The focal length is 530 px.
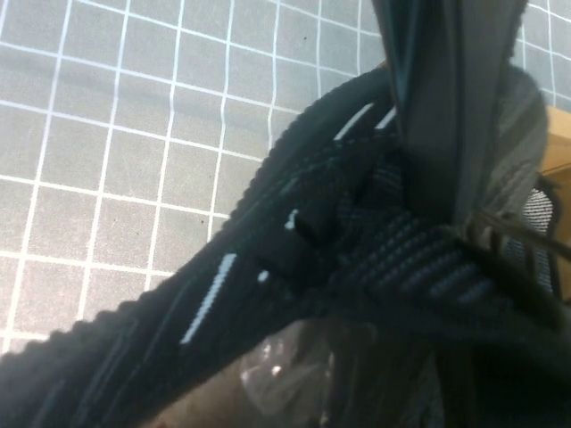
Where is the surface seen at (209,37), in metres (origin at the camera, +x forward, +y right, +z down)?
(0.419, -0.053, -0.142)

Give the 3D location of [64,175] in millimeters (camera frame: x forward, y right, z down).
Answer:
(357, -141, -30)

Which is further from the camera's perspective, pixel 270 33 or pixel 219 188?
pixel 270 33

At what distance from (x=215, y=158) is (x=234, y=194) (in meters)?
0.031

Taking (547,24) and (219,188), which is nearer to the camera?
(219,188)

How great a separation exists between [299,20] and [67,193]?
0.239 m

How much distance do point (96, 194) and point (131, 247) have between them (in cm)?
4.2

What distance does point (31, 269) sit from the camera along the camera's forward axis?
13.32 inches

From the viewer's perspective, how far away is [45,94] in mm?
362

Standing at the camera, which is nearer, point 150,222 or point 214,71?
point 150,222

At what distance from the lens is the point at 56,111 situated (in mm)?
363

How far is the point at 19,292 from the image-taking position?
0.333m

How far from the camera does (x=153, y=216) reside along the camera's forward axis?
374 millimetres

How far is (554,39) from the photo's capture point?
0.581 metres

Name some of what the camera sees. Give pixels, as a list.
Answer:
- shoe [294, 268]

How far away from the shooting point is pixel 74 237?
0.352 metres

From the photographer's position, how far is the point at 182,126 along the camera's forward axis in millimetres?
395

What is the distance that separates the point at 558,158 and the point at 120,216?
326mm
